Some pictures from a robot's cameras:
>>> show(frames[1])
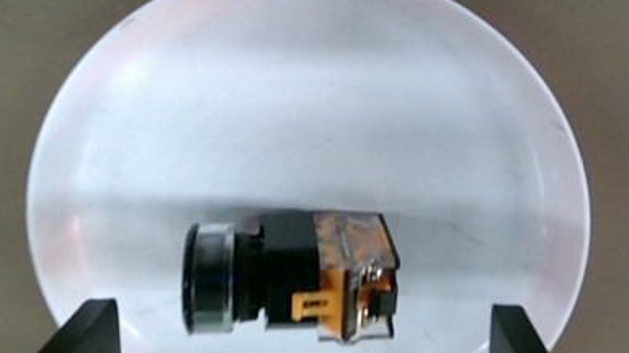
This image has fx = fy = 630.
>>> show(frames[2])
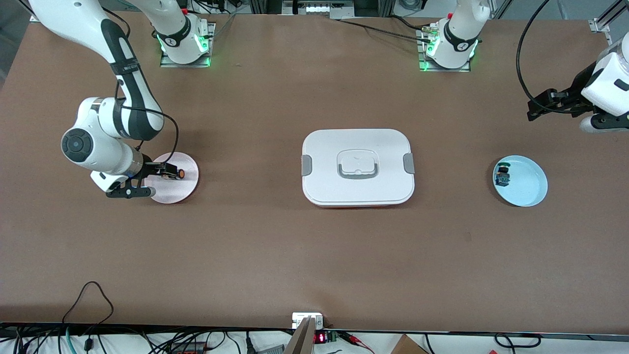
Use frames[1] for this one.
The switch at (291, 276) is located 30 mm from the end effector's fingertips.
